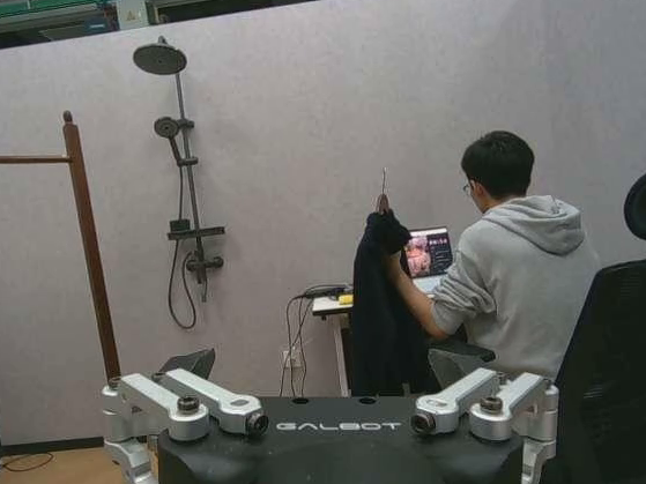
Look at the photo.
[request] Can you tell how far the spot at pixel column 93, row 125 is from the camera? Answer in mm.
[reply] I'd estimate 2237 mm.
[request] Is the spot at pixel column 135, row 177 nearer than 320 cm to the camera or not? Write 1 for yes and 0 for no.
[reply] 1
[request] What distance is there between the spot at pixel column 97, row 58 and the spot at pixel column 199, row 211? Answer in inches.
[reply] 36.2 in or so.
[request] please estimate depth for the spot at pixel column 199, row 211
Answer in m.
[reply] 2.252 m or so.
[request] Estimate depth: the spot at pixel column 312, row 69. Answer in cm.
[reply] I'd say 219.8 cm.
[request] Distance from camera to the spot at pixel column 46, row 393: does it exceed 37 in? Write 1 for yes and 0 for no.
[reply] 1
